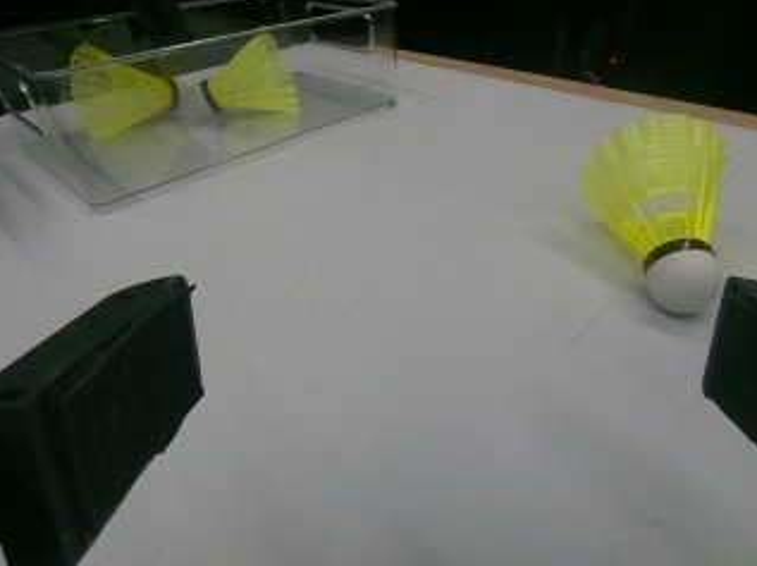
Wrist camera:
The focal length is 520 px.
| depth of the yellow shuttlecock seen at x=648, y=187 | 22.0 cm |
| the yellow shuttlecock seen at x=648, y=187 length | 7.6 cm |
